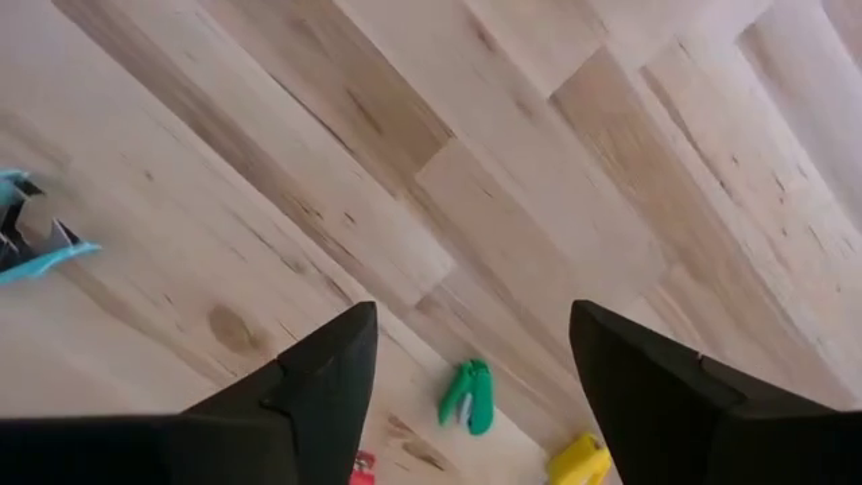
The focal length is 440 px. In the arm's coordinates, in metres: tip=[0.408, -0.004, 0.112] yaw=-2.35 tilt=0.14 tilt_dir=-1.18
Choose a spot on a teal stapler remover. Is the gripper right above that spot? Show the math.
Teal stapler remover: pixel (30, 247)
Spot straight below the gripper: (444, 228)
Gap right in the picture ≈ -0.196 m
Gap up in the picture ≈ -0.005 m
Picture right, in the arm's axes = (cos(yaw), sin(yaw)) = (cos(-2.35), sin(-2.35)) = (-0.703, -0.711)
Picture up, in the arm's axes = (-sin(yaw), cos(yaw)) = (0.711, -0.703)
Move = gap right × picture right + gap up × picture up = -0.196 × (-0.703, -0.711) + (-0.005) × (0.711, -0.703) = (0.134, 0.143) m
Goal = tip + move = (0.408, -0.004) + (0.134, 0.143) = (0.542, 0.139) m
Length of the move = √(0.134² + 0.143²) = 0.196 m
Lined up (within 0.02 m)? 0.196 ≥ 0.02, so no
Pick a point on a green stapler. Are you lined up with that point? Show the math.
Green stapler: pixel (469, 395)
Spot straight below the gripper: (444, 228)
Gap right in the picture ≈ 0.014 m
Gap up in the picture ≈ -0.089 m
Picture right, in the arm's axes = (cos(yaw), sin(yaw)) = (cos(-2.35), sin(-2.35)) = (-0.703, -0.711)
Picture up, in the arm's axes = (-sin(yaw), cos(yaw)) = (0.711, -0.703)
Move = gap right × picture right + gap up × picture up = 0.014 × (-0.703, -0.711) + (-0.089) × (0.711, -0.703) = (-0.073, 0.053) m
Goal = tip + move = (0.408, -0.004) + (-0.073, 0.053) = (0.335, 0.049) m
Length of the move = √((-0.073)² + 0.053²) = 0.090 m
Lined up (within 0.02 m)? 0.090 ≥ 0.02, so no
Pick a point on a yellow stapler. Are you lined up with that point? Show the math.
Yellow stapler: pixel (579, 462)
Spot straight below the gripper: (444, 228)
Gap right in the picture ≈ 0.078 m
Gap up in the picture ≈ -0.133 m
Picture right, in the arm's axes = (cos(yaw), sin(yaw)) = (cos(-2.35), sin(-2.35)) = (-0.703, -0.711)
Picture up, in the arm's axes = (-sin(yaw), cos(yaw)) = (0.711, -0.703)
Move = gap right × picture right + gap up × picture up = 0.078 × (-0.703, -0.711) + (-0.133) × (0.711, -0.703) = (-0.149, 0.038) m
Goal = tip + move = (0.408, -0.004) + (-0.149, 0.038) = (0.259, 0.034) m
Length of the move = √((-0.149)² + 0.038²) = 0.154 m
Lined up (within 0.02 m)? 0.154 ≥ 0.02, so no
